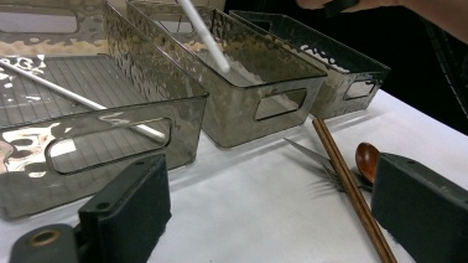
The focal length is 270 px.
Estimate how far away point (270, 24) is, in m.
0.58
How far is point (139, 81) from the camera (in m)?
0.33
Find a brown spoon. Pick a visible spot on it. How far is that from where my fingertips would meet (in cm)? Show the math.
Where the fingertips would meet: at (272, 166), depth ≈ 11.4 cm
Brown spoon: at (367, 160), depth ≈ 30.0 cm
Ahead = object depth − fingertip depth = 30.0 − 11.4 = 18.6 cm
Right of the fingertips ≈ 12.1 cm
Down from the fingertips ≈ 0.5 cm
Straight-line distance = √(ahead² + right² + down²) = √(18.6² + 12.1² + 0.5²) = 22.2 cm
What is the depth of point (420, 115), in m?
0.52
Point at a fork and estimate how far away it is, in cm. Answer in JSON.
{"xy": [337, 184], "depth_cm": 29.2}
